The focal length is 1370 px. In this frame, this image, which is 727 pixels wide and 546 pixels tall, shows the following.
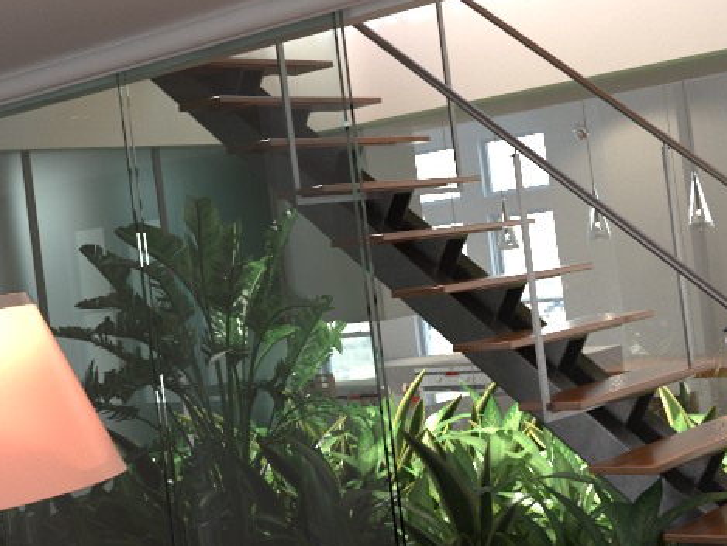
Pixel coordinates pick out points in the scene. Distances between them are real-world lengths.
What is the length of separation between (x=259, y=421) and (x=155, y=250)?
0.64 m

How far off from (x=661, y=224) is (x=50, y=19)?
3074 mm

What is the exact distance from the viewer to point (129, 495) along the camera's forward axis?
4.42m

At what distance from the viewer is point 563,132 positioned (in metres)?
6.12

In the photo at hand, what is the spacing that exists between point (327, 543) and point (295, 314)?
0.64 m

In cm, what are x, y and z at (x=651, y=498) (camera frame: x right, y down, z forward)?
(76, 60, 363)

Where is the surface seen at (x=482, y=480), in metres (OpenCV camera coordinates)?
(0.39, 0.67, 4.46)

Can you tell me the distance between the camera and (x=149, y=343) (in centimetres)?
429

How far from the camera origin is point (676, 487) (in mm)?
3673

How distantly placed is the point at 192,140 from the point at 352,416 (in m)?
0.97

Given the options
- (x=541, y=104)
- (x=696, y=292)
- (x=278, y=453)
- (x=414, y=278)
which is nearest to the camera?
(x=278, y=453)

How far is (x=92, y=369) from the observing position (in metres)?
4.49

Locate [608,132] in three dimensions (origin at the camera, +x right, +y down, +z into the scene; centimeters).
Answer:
(107, -61, 597)

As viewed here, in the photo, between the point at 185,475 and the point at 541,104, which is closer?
the point at 185,475

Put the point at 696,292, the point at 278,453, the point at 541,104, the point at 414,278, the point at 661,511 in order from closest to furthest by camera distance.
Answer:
the point at 661,511 < the point at 278,453 < the point at 414,278 < the point at 696,292 < the point at 541,104

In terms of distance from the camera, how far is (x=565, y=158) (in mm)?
6128

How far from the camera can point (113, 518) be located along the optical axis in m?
4.48

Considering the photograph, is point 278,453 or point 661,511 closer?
point 661,511

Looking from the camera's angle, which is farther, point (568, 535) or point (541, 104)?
point (541, 104)

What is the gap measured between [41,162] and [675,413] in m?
2.62

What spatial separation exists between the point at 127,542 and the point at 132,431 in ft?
1.20

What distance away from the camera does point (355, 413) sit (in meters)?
3.73

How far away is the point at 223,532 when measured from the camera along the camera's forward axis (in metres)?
4.13
